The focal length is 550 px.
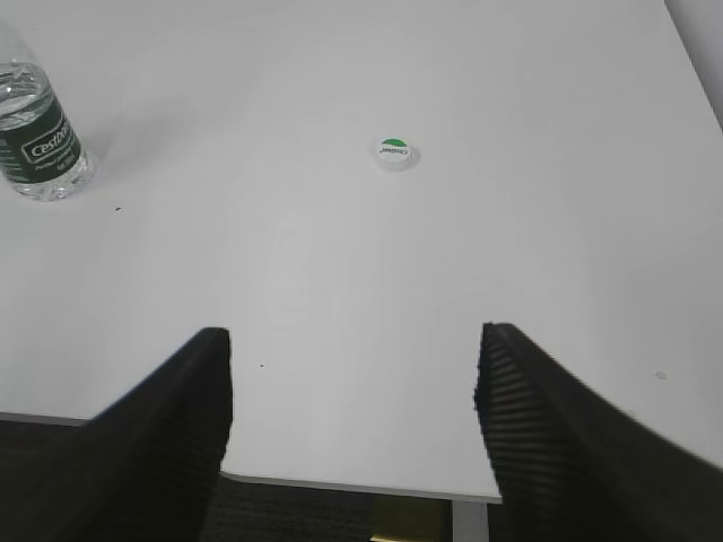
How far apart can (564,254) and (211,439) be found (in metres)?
0.394

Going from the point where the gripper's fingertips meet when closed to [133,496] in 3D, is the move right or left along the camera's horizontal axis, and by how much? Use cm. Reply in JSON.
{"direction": "left", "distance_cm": 2.8}

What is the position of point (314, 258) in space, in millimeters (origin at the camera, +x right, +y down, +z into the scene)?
(-39, 6, 437)

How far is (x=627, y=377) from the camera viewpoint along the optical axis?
384mm

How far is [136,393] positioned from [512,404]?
0.064m

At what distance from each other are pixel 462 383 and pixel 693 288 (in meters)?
0.205

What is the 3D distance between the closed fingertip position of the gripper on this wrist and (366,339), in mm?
276

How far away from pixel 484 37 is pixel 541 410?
24.40 inches

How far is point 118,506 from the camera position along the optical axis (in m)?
0.066

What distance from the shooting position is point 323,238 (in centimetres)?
44.9

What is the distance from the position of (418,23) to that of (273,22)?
0.167 metres

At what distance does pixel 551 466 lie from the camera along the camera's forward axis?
0.084m

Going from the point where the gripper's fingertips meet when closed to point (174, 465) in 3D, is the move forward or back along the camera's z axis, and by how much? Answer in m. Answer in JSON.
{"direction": "back", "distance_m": 0.035}

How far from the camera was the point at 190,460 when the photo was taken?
0.307 feet

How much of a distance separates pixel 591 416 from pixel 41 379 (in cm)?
38.0

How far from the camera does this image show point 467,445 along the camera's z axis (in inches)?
13.82

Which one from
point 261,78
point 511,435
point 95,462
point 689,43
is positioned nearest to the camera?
point 95,462

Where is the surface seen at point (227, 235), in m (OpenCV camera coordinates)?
(-0.110, -0.012, 0.449)

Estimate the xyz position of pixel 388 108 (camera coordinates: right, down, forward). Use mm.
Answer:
(24, -141, 553)

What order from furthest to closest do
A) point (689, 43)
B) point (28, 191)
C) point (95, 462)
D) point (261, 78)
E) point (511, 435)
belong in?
point (689, 43), point (261, 78), point (28, 191), point (511, 435), point (95, 462)

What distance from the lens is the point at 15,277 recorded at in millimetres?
415

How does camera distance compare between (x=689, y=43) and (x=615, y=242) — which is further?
(x=689, y=43)

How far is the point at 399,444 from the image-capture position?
35.0cm

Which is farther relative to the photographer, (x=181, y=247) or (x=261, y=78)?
(x=261, y=78)

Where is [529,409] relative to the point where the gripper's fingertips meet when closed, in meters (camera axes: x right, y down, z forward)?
(0.029, 0.001, -0.029)

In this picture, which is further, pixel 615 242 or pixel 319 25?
pixel 319 25

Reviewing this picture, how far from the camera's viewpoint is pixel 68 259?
428 mm
